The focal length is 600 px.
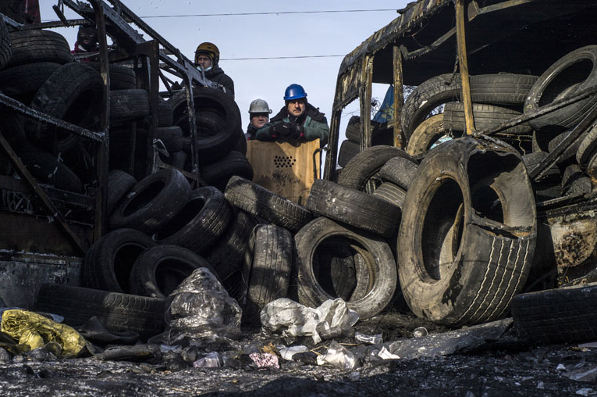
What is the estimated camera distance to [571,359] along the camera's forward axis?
9.92 feet

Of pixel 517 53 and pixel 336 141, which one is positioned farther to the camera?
pixel 336 141

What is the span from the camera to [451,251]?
505cm

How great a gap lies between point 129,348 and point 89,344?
23cm

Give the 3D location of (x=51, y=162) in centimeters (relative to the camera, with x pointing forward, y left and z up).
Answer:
(525, 222, 32)

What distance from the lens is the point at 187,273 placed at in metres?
5.41

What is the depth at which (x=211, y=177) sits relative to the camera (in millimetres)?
8349

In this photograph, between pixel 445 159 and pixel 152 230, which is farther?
pixel 152 230

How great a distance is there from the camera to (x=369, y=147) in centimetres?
650

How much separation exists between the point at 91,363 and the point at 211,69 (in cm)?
854

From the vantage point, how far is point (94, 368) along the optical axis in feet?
10.0

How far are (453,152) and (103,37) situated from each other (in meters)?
3.76

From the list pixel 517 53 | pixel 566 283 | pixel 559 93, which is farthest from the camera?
pixel 517 53

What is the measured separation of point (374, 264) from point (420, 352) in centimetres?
188

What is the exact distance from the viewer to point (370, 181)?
615 cm

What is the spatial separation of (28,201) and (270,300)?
7.05 feet

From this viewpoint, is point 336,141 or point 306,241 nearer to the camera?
point 306,241

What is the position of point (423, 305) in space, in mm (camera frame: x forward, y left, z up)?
(4401, -899, -769)

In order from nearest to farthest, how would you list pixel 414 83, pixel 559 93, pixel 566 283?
pixel 566 283 → pixel 559 93 → pixel 414 83

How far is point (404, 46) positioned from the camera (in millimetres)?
6715

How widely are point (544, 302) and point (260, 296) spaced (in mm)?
2479

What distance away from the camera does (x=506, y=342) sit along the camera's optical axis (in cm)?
335

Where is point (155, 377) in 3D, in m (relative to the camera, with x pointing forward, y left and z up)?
(2.94, 0.70, -0.88)
